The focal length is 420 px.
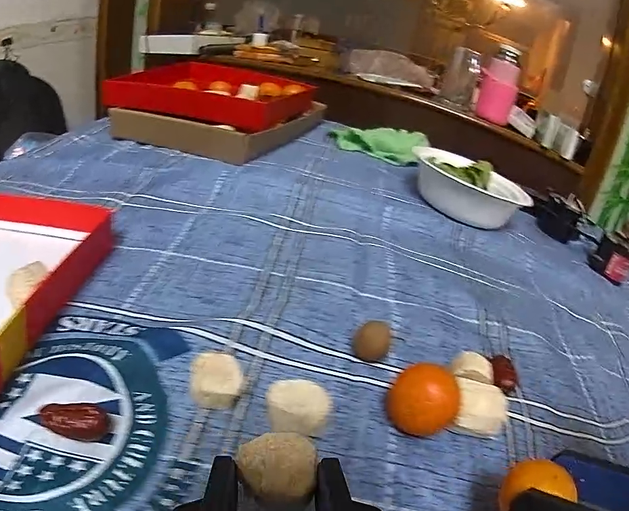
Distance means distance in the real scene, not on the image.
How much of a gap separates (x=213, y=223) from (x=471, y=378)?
0.729 feet

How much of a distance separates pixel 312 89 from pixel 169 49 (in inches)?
24.63

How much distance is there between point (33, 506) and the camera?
107 mm

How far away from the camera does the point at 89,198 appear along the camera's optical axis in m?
0.331

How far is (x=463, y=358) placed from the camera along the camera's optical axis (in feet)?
0.680

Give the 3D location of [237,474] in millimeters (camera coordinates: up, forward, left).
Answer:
(-61, 105, 21)

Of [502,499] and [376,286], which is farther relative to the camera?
[376,286]

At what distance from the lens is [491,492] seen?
159 millimetres

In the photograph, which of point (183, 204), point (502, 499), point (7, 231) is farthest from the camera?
point (183, 204)

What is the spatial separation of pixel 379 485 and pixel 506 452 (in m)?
0.079

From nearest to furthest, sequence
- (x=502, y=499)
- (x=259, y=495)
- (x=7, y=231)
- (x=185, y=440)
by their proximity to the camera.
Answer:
1. (x=259, y=495)
2. (x=502, y=499)
3. (x=185, y=440)
4. (x=7, y=231)

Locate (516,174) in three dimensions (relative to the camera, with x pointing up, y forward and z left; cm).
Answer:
(19.9, 83.6, -44.0)

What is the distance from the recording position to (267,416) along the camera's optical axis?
0.174 metres

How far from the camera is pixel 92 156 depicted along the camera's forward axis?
421 millimetres

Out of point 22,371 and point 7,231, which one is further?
point 7,231

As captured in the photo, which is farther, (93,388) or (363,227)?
(363,227)

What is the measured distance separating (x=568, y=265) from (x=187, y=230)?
0.431 m

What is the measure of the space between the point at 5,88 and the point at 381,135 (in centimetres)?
108.8

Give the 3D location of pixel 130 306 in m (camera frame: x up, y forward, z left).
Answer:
(-0.026, 0.220, 0.104)

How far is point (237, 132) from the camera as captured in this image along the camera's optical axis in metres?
0.448

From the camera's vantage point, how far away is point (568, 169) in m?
0.787

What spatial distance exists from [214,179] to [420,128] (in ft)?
2.011

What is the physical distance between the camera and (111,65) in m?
1.247
